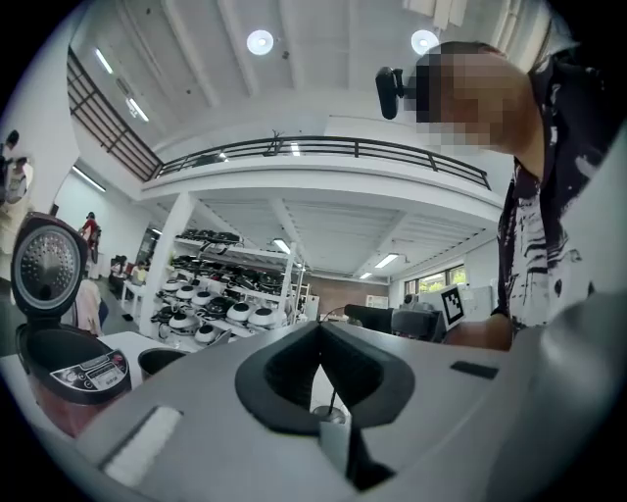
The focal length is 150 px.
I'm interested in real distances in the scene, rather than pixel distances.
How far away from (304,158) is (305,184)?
39.2 centimetres

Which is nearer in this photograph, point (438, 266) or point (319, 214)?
point (319, 214)

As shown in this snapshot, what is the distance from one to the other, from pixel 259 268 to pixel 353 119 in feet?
12.401

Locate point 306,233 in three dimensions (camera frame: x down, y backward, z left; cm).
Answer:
(-37.8, -366.8, 23.0)

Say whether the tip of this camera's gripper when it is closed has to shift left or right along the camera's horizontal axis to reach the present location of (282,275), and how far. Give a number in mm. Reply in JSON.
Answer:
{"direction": "left", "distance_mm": 392}

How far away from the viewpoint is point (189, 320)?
151.9 cm

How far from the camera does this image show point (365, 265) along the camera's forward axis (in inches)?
200.58

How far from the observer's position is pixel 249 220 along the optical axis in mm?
3440

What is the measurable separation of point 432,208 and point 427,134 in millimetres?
2675

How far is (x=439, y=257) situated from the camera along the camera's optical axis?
332.5 centimetres

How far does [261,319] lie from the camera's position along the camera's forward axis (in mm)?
1377

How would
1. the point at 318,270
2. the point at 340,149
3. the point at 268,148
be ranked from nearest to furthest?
the point at 340,149
the point at 268,148
the point at 318,270

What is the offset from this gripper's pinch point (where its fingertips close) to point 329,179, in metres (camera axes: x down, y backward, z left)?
(-0.881, -1.563, -0.163)

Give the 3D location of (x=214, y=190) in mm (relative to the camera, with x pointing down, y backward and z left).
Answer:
(-884, -1904, 1534)

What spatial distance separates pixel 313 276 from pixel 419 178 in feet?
20.983

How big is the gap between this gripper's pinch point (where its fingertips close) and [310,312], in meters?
7.049

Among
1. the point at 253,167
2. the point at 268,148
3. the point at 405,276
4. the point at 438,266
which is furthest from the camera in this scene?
the point at 405,276

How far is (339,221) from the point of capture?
2841mm

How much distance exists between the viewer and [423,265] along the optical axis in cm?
405.8

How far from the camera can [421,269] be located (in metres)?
4.166

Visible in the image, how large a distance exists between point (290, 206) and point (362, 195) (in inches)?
56.35

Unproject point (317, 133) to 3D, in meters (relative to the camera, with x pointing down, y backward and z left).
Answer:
(-3.998, -4.380, -0.088)

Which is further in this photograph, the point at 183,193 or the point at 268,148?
the point at 268,148

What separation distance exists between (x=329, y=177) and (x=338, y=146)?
988 millimetres

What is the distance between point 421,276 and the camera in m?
4.397

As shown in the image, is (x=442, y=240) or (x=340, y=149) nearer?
(x=340, y=149)

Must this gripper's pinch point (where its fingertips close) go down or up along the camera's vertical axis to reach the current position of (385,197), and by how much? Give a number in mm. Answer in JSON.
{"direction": "up", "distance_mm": 651}
